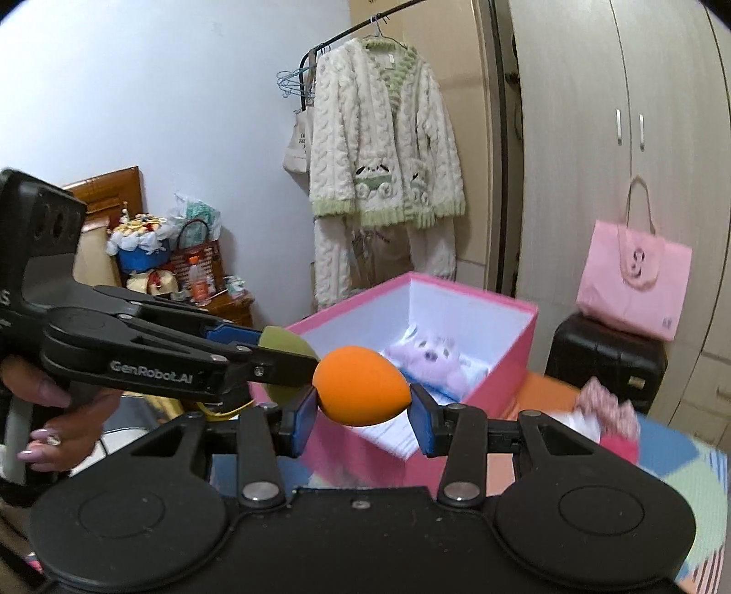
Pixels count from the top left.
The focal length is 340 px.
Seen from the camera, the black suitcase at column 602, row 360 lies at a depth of 72.4 centimetres.
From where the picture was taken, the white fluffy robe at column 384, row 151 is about 96.7 centimetres away.
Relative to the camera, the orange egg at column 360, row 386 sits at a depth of 13.7 centimetres.
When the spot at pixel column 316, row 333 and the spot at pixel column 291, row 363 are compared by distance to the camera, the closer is the spot at pixel column 291, row 363.
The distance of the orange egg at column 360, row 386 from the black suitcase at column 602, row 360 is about 86.9 centimetres.
